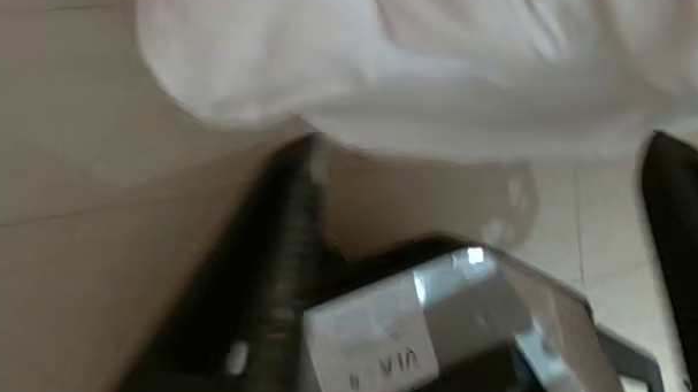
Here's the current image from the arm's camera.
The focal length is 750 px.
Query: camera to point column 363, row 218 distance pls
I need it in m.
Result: 0.857
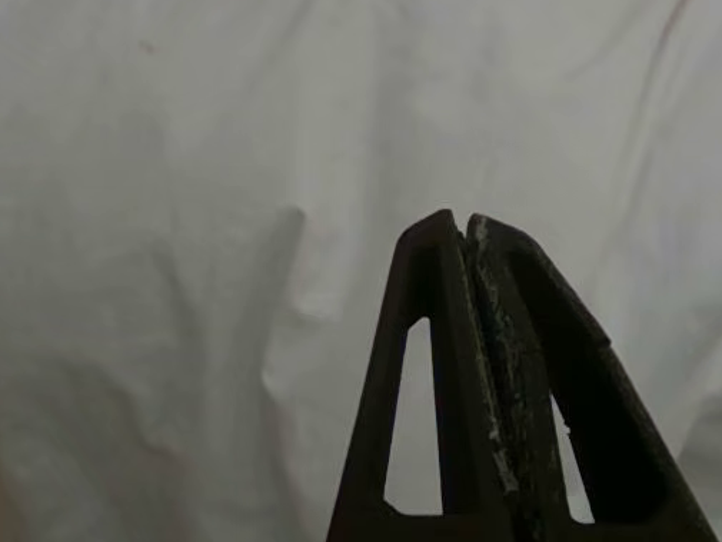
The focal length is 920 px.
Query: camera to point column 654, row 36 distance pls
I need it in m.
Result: 0.372
